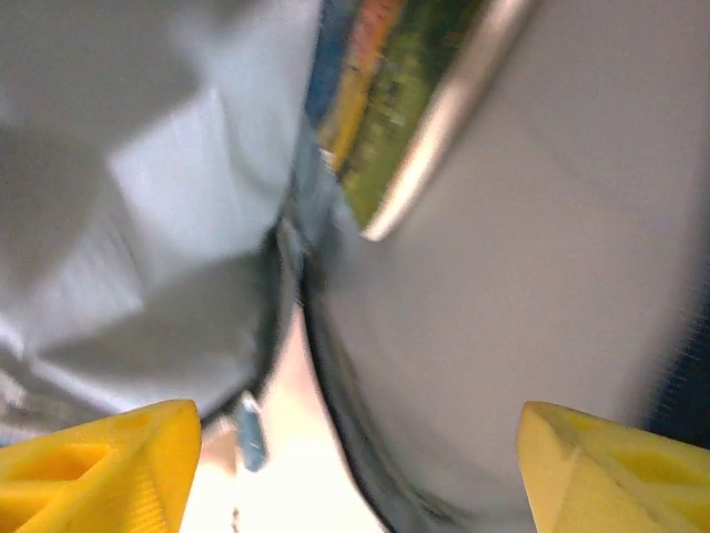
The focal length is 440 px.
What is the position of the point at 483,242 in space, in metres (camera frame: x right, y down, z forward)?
(0.064, -0.012, 0.215)

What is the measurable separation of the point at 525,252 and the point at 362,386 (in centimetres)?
16.6

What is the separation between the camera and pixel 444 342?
0.791ft

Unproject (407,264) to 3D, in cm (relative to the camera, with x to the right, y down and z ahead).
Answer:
(3.3, -0.1, 26.3)

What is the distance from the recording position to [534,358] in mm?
191

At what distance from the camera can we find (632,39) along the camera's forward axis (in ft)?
0.50

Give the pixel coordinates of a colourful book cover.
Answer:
[405, 122]

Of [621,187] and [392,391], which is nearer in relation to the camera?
[621,187]

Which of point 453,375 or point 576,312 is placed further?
point 453,375

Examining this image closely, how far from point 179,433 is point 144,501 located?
0.047 feet

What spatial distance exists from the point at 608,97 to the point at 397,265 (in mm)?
142

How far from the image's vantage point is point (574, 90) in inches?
6.82

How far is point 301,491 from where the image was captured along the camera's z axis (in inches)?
16.84

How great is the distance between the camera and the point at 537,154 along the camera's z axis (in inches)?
7.42

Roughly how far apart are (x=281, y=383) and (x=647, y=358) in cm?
38.2

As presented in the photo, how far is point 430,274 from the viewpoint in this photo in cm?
24.8

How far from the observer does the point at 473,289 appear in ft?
0.73

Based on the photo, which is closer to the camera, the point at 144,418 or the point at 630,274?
the point at 144,418
